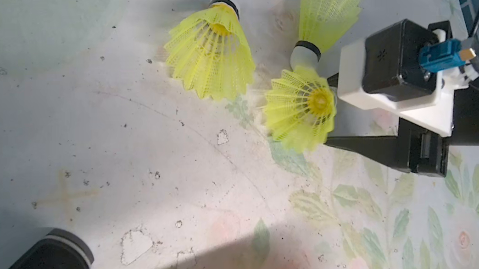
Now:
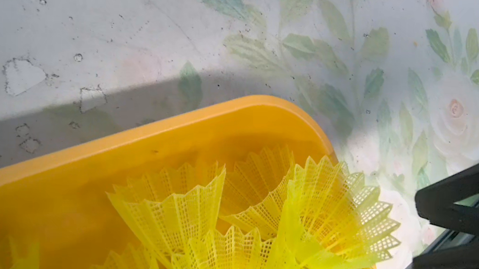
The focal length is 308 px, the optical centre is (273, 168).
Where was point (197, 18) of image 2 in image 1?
[270, 178]
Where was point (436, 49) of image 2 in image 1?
[450, 186]
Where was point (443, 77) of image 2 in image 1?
[455, 212]
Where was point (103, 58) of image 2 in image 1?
[197, 223]
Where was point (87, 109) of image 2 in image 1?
out of view
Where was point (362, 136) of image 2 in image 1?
out of view
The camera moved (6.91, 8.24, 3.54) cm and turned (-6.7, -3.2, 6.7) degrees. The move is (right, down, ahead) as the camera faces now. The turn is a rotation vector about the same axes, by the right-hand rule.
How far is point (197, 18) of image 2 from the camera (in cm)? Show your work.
In image 1: (270, 178)
Lens distortion: small, but non-square pixels can throw off triangulation
Depth ≈ 23.3 cm
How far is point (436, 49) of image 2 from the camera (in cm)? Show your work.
In image 1: (450, 186)
Lens distortion: small, but non-square pixels can throw off triangulation
Depth ≈ 38.4 cm
